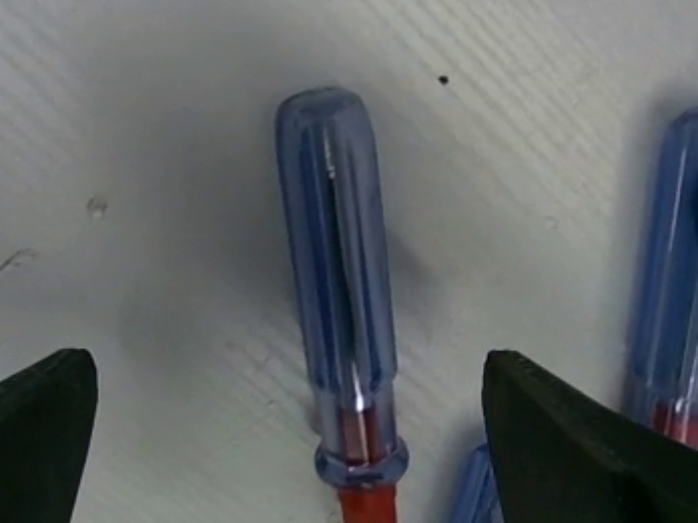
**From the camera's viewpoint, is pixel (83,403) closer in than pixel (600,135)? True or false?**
True.

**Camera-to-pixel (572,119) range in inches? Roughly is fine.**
About 6 in.

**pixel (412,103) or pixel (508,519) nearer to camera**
Pixel (508,519).

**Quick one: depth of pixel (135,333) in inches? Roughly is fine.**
About 6 in.

